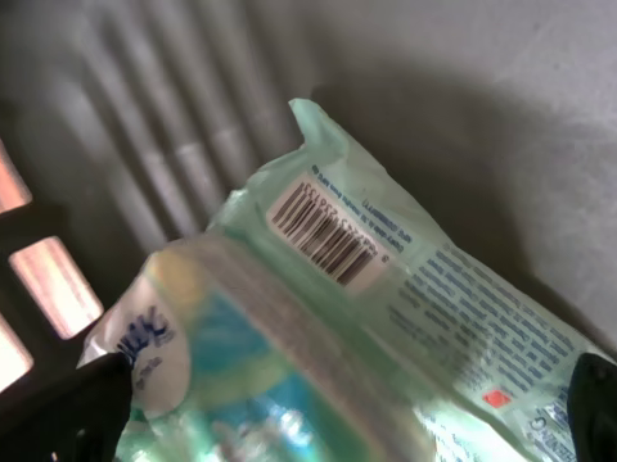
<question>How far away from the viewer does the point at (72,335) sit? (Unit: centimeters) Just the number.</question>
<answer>11.2</answer>
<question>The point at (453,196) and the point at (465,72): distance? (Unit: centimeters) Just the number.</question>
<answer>3.1</answer>
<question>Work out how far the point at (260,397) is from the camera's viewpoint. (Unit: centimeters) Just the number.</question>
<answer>8.7</answer>
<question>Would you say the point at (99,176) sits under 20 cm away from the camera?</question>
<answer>Yes</answer>
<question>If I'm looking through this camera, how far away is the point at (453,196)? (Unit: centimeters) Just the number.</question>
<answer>11.0</answer>
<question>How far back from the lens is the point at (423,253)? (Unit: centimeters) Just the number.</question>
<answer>9.6</answer>
